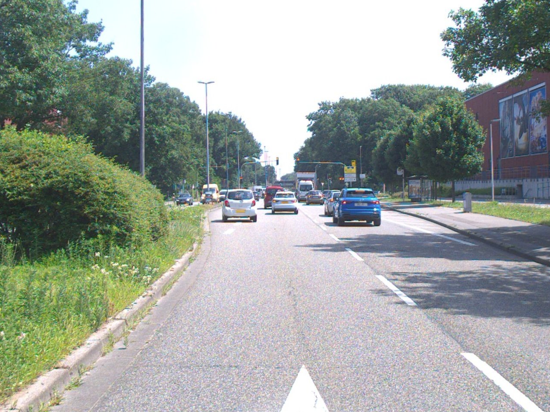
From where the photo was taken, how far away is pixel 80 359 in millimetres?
5861

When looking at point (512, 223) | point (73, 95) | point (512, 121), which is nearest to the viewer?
point (512, 223)

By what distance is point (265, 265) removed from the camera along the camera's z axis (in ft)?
45.7

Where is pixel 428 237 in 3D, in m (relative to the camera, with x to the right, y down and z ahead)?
(4.97, 0.99, 22.49)

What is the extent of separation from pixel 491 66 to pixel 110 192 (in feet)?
45.8

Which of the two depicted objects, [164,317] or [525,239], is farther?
[525,239]

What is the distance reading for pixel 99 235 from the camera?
10894mm

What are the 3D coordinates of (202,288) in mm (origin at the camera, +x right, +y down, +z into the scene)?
(-1103, 1202, 10770)

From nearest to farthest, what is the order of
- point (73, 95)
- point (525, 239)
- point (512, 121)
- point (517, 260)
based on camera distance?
1. point (517, 260)
2. point (525, 239)
3. point (73, 95)
4. point (512, 121)

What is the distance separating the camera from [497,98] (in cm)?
7854

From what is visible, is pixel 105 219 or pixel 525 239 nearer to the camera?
pixel 105 219

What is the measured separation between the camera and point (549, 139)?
64.0m

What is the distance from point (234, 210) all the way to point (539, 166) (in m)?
43.8

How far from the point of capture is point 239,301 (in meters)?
9.50

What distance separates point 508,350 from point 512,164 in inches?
2837

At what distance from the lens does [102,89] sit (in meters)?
52.2

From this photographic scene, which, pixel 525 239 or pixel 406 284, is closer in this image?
pixel 406 284

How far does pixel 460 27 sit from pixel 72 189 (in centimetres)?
1579

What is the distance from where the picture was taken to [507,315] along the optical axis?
8.57 metres

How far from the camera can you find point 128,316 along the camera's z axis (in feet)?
24.9

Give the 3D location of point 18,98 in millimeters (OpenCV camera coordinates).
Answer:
(-12869, -5146, 35281)

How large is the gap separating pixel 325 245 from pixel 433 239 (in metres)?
4.41

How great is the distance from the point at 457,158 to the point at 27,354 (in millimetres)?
50789
